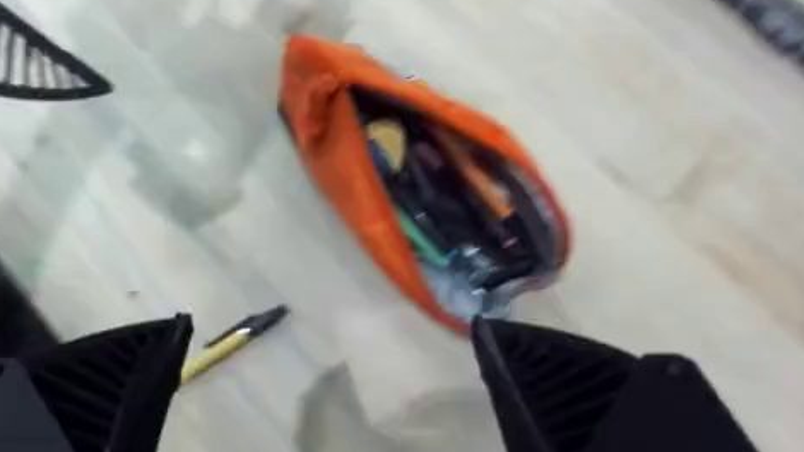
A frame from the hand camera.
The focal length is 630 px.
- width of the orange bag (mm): 102
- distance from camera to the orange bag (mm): 369
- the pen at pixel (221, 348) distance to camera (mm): 451
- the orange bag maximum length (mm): 199
